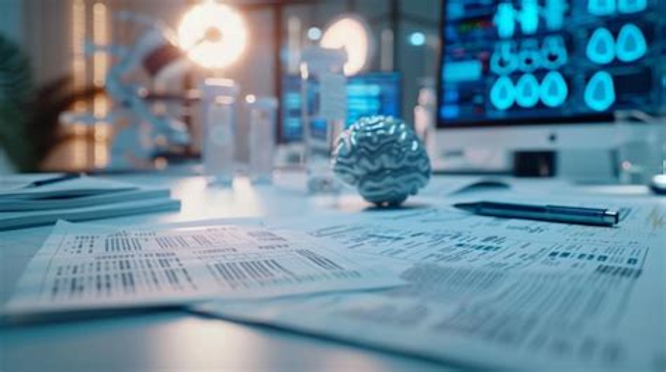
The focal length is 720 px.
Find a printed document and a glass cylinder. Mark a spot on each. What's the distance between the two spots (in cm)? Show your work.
Printed document: at (183, 267), depth: about 43.6 cm
Glass cylinder: at (322, 113), depth: about 80.0 cm
Offset in the image plane: about 15.2 cm
Depth offset = 80.0 - 43.6 = 36.4 cm
Total distance = sqrt(offset in the image plane^2 + depth offset^2) = sqrt(15.2^2 + 36.4^2) = 39.4 cm
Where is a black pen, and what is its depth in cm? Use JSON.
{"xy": [544, 212], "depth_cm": 59.1}
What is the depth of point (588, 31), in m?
0.89
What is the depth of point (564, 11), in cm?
90.2
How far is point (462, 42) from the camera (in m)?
1.01
